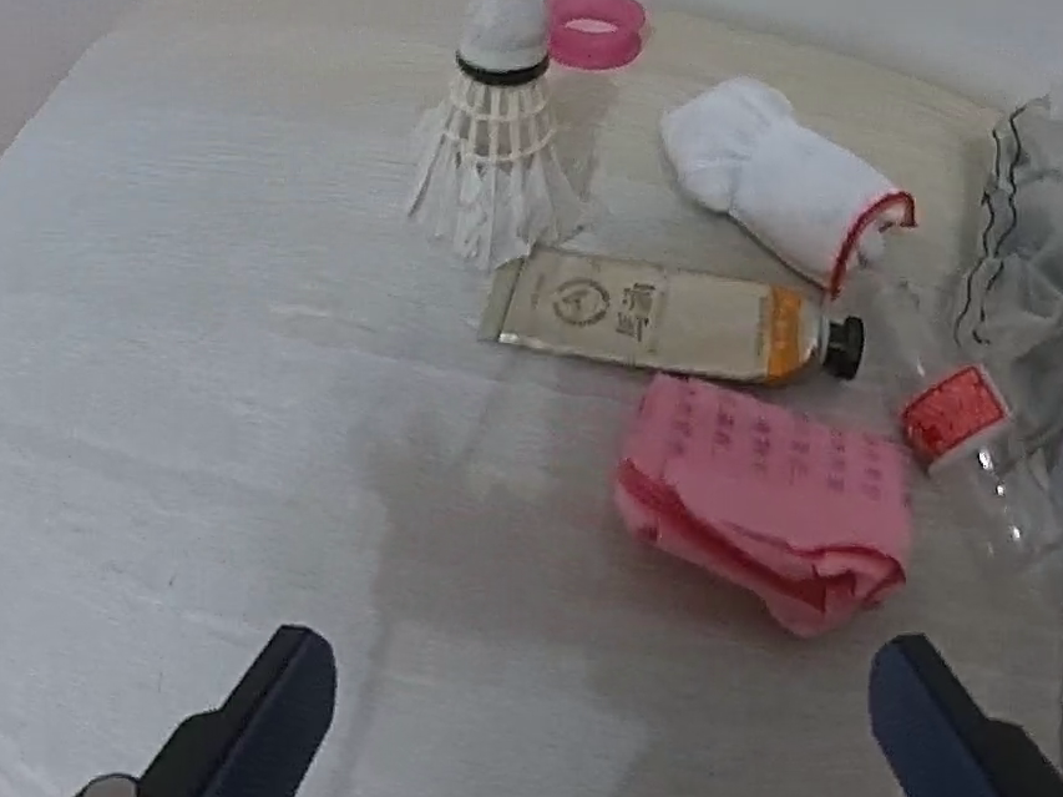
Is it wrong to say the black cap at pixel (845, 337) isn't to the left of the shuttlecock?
no
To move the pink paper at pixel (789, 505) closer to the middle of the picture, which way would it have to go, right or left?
left
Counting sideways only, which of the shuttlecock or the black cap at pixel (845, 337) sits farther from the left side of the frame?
the black cap
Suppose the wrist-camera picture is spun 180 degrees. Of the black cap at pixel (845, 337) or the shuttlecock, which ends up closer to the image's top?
the black cap
